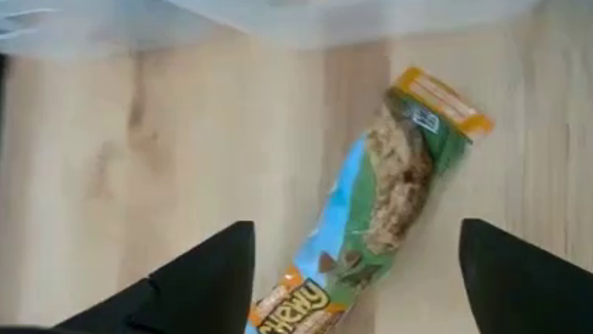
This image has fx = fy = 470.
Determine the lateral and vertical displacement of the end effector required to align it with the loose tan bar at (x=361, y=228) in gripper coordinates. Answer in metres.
0.005 meters to the right / 0.025 meters down.

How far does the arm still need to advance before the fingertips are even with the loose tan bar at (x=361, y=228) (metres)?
0.054 meters.

